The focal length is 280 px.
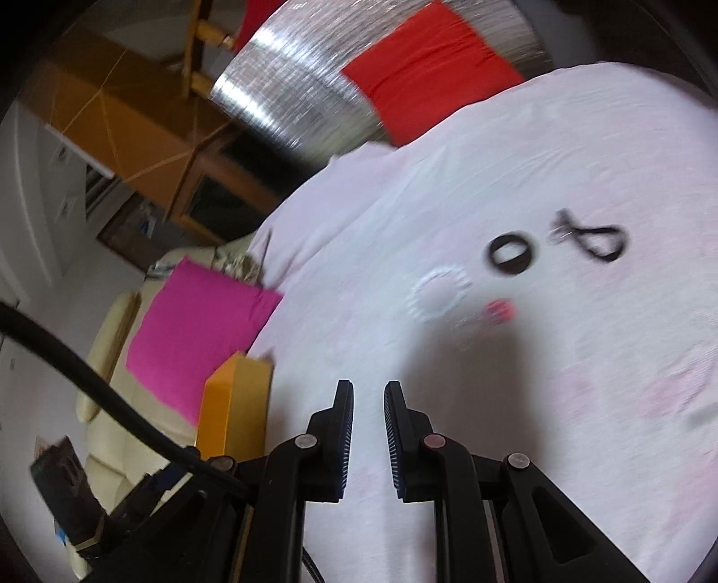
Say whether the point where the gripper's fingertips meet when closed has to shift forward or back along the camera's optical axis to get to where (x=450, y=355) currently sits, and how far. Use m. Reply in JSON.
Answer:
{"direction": "forward", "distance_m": 0.087}

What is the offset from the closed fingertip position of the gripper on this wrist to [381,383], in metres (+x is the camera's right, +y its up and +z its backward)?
(0.016, -0.028, -0.129)

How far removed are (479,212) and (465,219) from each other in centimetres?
1.9

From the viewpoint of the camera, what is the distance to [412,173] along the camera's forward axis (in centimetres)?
43.2

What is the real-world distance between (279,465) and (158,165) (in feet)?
3.784

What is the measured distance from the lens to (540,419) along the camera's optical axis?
0.139 m

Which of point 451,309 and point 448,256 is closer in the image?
point 451,309

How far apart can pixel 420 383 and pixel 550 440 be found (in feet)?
0.391

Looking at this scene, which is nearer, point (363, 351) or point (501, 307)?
point (501, 307)

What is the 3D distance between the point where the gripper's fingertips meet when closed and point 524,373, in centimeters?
11.3

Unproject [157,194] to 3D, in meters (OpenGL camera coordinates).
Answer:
(-0.842, 0.498, -0.817)

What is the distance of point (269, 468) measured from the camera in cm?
6.5

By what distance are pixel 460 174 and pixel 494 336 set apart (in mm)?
248

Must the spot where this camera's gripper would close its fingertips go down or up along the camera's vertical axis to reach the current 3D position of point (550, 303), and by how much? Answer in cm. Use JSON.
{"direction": "up", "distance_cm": 4.6}

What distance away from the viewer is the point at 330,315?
381 mm

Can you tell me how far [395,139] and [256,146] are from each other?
1.892 feet

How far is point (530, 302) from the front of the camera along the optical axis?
18.1 centimetres

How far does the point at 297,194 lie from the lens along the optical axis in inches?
25.81

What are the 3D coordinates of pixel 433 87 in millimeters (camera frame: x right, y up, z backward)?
(172, 559, -486)

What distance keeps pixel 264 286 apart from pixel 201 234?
56.9cm

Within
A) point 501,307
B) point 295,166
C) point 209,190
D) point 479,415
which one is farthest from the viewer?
point 295,166

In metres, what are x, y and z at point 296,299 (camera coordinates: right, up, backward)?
(-0.126, 0.030, -0.510)

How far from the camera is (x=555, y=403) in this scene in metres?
0.136

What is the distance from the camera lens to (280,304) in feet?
1.915

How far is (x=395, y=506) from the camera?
0.179 meters

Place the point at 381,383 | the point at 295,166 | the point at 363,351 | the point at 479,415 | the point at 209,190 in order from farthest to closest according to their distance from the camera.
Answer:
the point at 295,166 > the point at 209,190 > the point at 363,351 > the point at 381,383 > the point at 479,415
